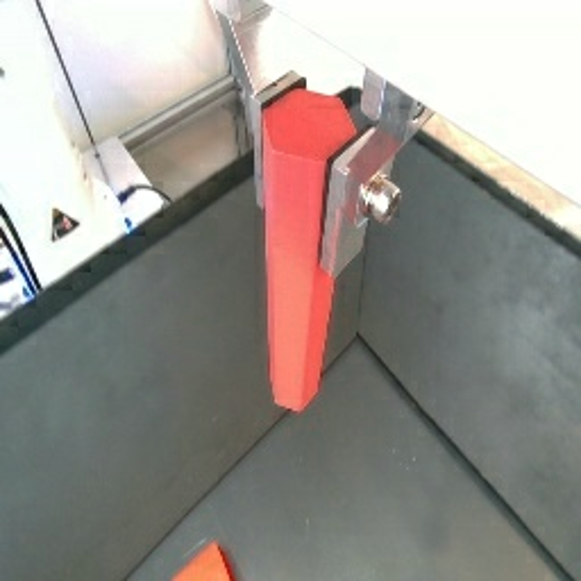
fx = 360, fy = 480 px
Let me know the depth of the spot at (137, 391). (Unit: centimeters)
36.0 cm.
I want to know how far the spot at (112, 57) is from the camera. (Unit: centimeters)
75.5 cm.
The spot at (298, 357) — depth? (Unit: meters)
0.188 m.
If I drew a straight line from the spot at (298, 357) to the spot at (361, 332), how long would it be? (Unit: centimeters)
31.8 cm.
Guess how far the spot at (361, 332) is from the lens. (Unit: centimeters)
48.9 cm.
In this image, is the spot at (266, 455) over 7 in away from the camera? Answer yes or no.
Yes.
